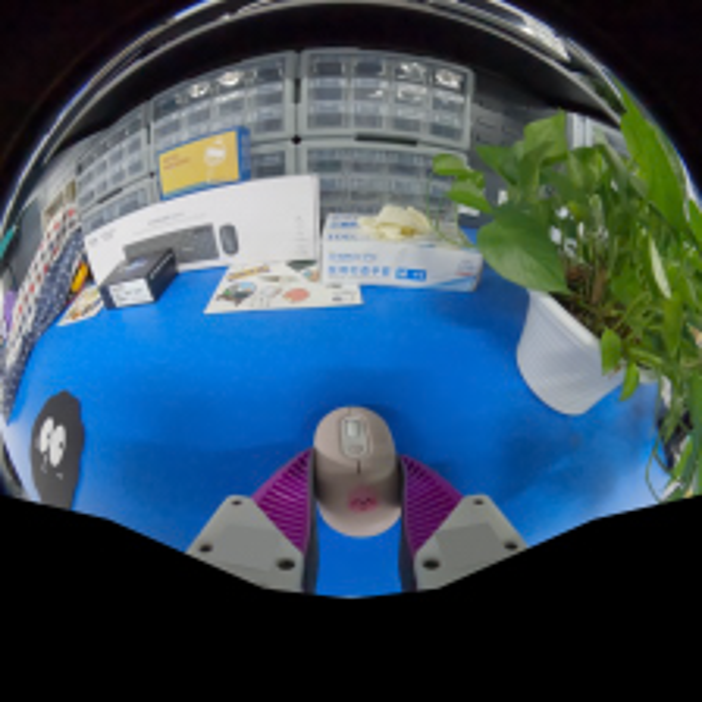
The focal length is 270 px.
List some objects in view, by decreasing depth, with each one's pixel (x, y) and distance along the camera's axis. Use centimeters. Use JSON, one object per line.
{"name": "clear plastic drawer cabinet", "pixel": [355, 177], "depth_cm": 39.0}
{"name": "sticker sheet", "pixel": [289, 283], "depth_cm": 37.7}
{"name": "white keyboard box", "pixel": [267, 220], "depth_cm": 37.1}
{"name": "clear plastic drawer cabinet", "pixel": [267, 161], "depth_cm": 35.3}
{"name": "blue and white box", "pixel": [352, 252], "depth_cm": 34.0}
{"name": "crumpled white glove", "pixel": [396, 224], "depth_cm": 33.4}
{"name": "small black box", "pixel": [139, 280], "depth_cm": 31.9}
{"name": "yellow box", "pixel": [224, 158], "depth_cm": 29.0}
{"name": "white plant pot", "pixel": [559, 361], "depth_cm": 19.9}

